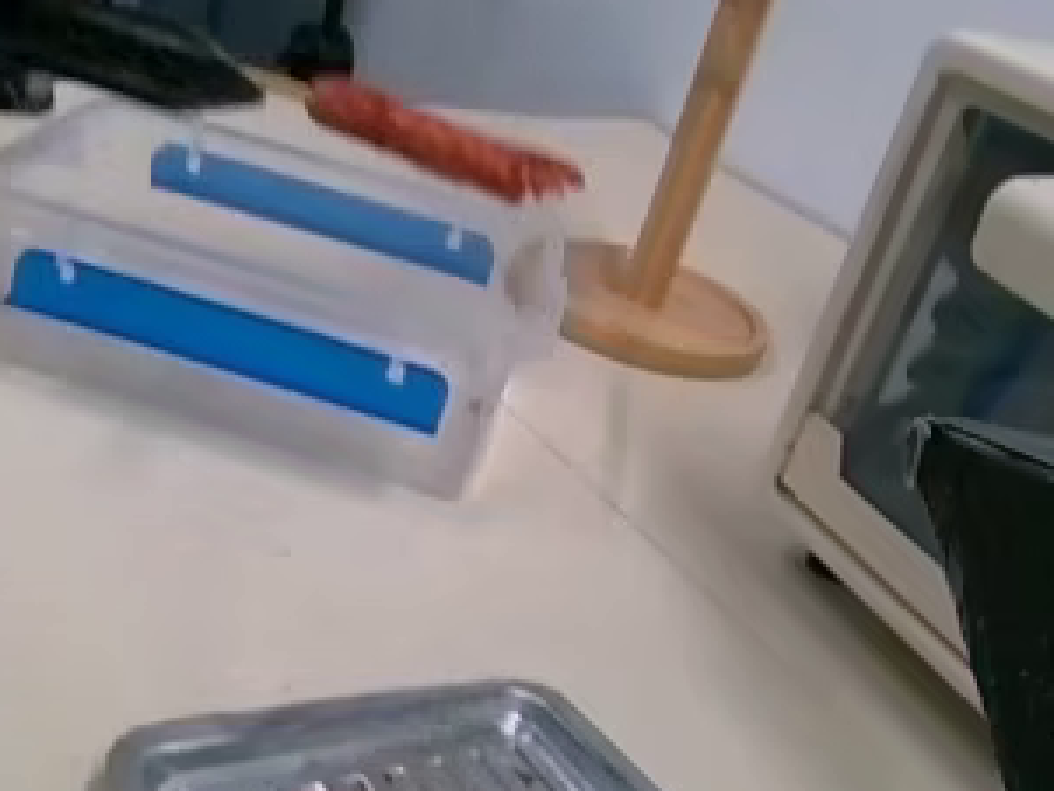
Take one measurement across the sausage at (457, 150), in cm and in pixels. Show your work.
True span ≈ 9.3 cm
Edge pixels: (305, 94), (568, 191)
Span in pixels = sqrt((568 - 305)^2 + (191 - 94)^2) = 280 px
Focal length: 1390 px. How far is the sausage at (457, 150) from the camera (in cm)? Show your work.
Distance = focal length * true span / span in pixels = 1390 * 9.3 / 280 = 46.2 cm
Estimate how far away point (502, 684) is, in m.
0.380
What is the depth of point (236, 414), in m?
0.472
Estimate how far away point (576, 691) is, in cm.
39.7
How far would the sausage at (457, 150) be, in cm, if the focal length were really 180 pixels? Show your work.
Distance = focal length * true span / span in pixels = 180 * 9.3 / 280 = 6.0 cm
